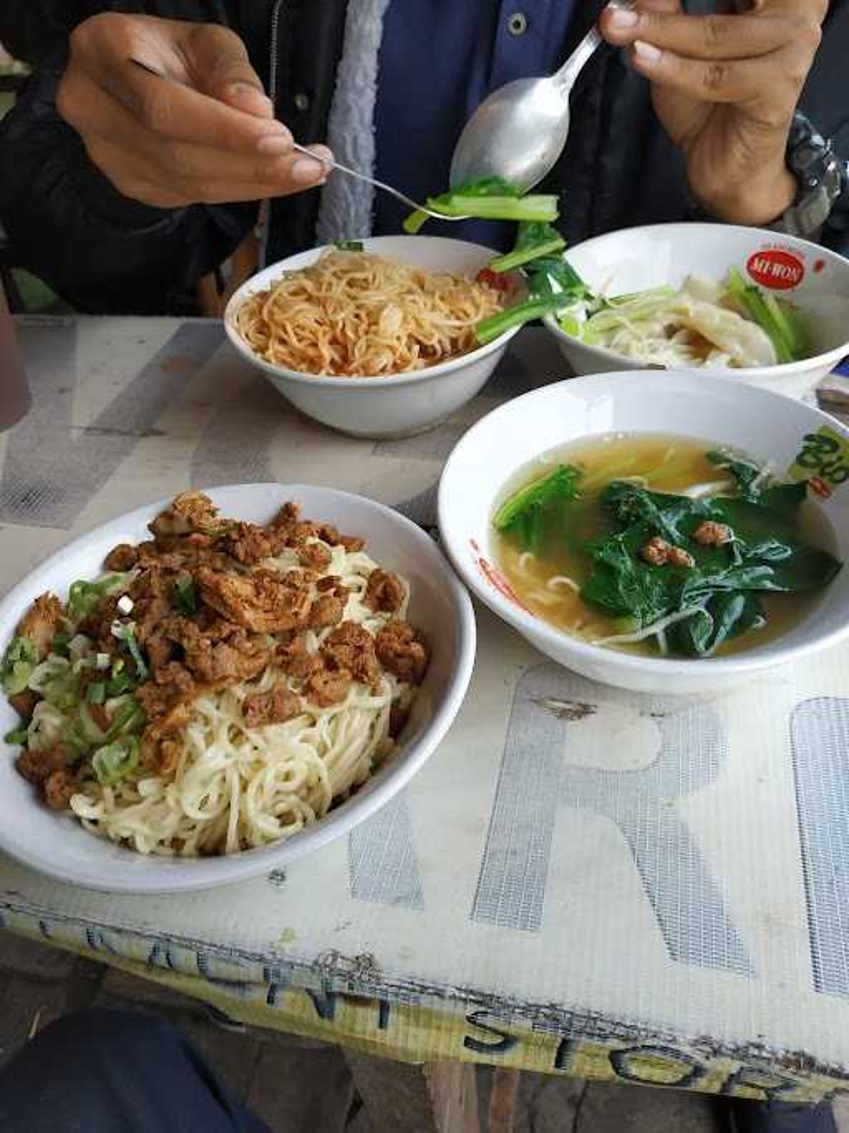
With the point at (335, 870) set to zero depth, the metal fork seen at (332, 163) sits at 13.4cm.
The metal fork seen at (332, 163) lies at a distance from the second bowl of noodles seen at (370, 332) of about 7.8cm.
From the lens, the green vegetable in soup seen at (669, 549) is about 46.1cm away.
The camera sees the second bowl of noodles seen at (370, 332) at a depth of 54.2cm.
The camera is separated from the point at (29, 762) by 40.4cm.
